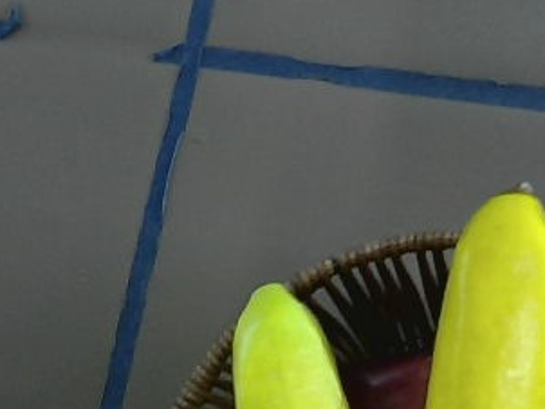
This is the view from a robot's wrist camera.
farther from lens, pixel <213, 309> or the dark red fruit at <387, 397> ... Pixel <213, 309>.
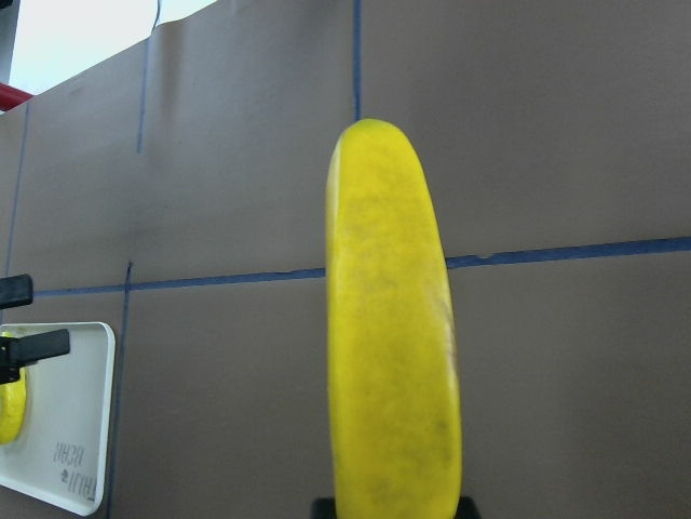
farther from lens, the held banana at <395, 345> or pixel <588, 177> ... Pixel <588, 177>.
